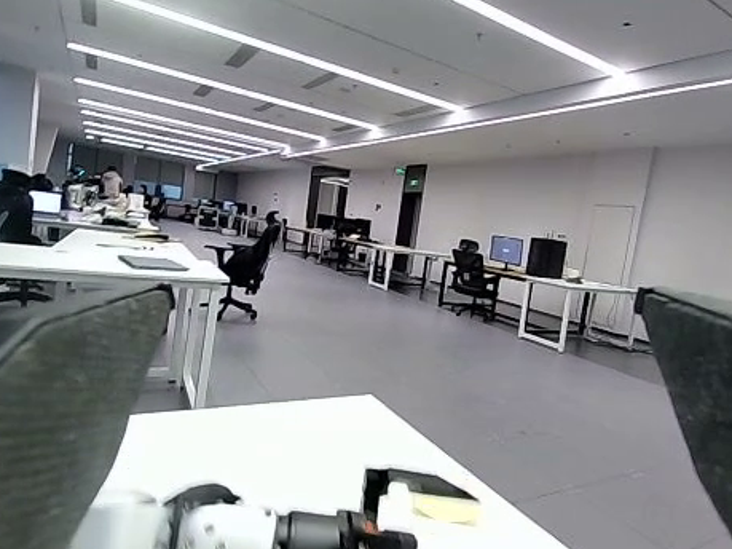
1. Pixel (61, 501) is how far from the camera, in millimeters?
That's 85 mm.
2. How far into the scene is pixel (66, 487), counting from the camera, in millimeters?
It's 86 mm away.
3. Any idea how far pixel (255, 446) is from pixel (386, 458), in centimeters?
They're about 20.6 cm apart.
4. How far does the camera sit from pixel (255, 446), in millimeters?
Its depth is about 778 mm.
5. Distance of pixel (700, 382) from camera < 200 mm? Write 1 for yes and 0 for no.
1
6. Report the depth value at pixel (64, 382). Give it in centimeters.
Maybe 8.2 cm.
